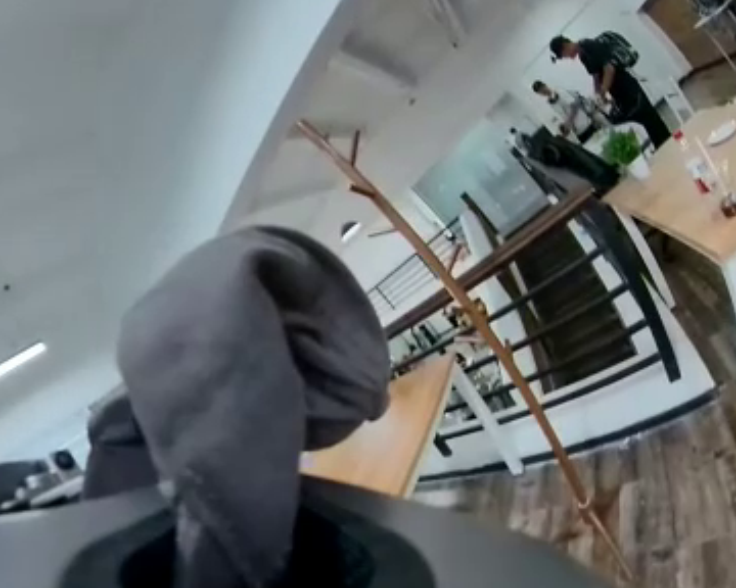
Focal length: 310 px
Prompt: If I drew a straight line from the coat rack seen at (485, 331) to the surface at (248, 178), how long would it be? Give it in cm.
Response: 142.3

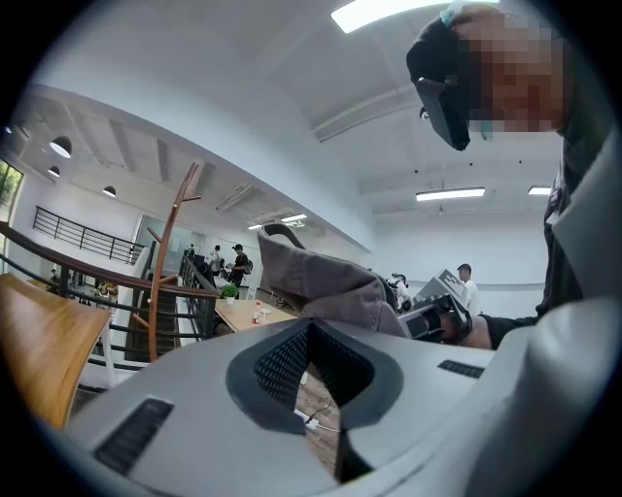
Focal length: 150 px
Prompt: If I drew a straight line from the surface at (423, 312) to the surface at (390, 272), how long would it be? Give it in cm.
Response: 419.5

